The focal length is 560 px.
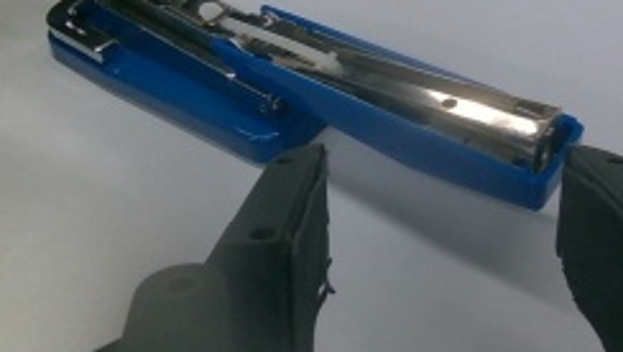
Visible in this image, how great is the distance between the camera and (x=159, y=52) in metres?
0.208

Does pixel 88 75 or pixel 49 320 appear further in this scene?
pixel 88 75

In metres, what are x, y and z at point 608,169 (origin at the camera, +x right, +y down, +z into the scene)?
(0.046, -0.001, 0.080)

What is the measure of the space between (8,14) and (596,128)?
10.29 inches

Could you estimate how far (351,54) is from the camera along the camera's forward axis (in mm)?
162

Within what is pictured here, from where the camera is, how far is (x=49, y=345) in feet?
0.512

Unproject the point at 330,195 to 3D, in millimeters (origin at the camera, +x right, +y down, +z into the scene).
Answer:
(7, 6, 171)

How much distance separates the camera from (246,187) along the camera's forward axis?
17.9 centimetres

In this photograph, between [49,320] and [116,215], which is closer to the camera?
[49,320]

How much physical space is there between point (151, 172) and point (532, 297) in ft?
0.410

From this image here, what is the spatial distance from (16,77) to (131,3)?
63 mm

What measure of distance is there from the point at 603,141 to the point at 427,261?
0.236 feet

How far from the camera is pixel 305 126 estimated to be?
7.14 inches

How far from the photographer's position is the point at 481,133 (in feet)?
0.418

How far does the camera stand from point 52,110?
0.222 m

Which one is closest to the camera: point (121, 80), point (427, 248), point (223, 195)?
point (427, 248)

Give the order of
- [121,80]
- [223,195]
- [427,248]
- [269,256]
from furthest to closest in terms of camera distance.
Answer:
[121,80] > [223,195] > [427,248] > [269,256]

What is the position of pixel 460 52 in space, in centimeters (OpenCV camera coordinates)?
(5.8, -4.8, 20.6)

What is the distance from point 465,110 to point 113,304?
0.107 metres

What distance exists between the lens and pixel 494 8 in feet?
0.724

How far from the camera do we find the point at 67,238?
179 mm

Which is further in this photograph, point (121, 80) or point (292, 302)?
point (121, 80)

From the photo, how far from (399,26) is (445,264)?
0.113m
